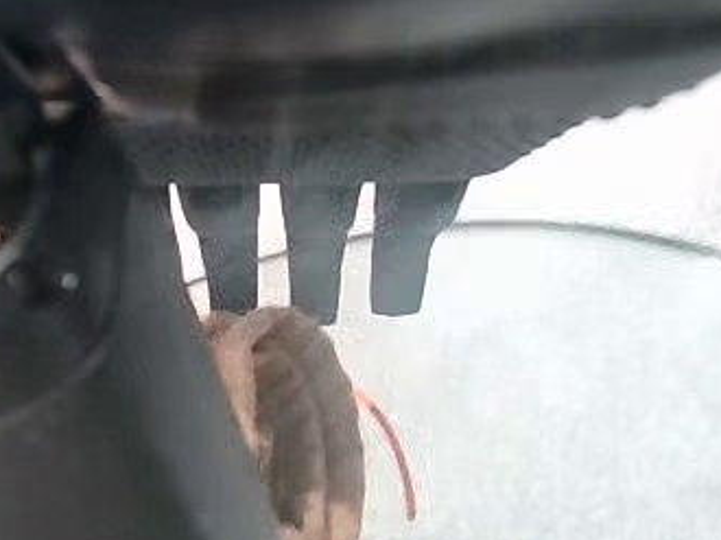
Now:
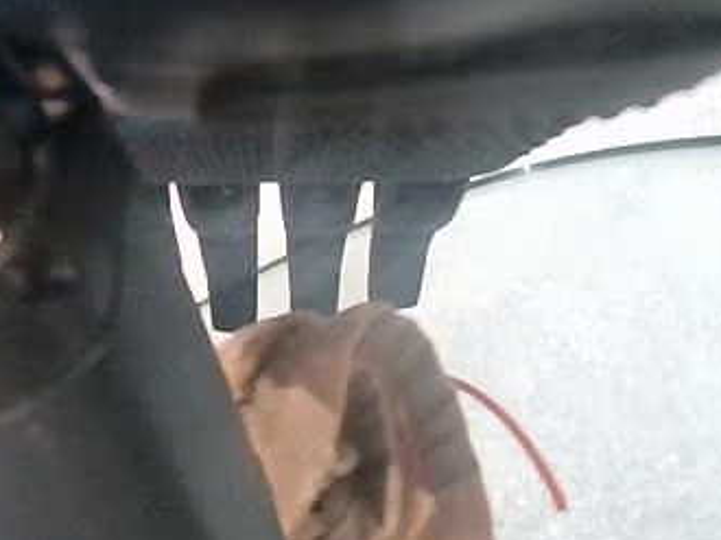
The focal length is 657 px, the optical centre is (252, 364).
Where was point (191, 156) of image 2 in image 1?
on the gripper
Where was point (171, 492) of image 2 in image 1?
on the gripper
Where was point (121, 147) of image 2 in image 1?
on the gripper
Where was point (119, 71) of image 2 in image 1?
on the gripper
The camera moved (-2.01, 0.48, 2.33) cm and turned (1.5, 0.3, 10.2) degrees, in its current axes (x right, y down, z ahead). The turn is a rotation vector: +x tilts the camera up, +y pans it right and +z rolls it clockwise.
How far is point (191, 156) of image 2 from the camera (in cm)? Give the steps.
In image 1: it moves with the camera, so can't triangulate
Depth by eye ≈ 6.2 cm
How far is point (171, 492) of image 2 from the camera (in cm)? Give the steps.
In image 1: it moves with the camera, so can't triangulate
Depth by eye ≈ 6.2 cm
